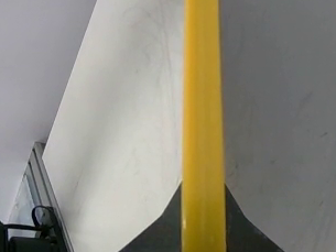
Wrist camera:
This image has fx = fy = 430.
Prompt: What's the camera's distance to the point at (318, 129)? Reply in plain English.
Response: The depth is 0.282 m.

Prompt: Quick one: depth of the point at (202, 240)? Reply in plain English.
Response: About 0.074 m.

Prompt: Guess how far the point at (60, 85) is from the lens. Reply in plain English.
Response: That's 0.853 m.

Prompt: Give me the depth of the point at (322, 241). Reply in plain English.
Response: The point at (322, 241) sits about 0.260 m away.

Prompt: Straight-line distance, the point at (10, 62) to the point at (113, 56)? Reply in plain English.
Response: Around 0.261 m.

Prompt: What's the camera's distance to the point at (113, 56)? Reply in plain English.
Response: Depth: 0.635 m.

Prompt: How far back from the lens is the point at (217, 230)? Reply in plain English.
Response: 0.073 m or so.

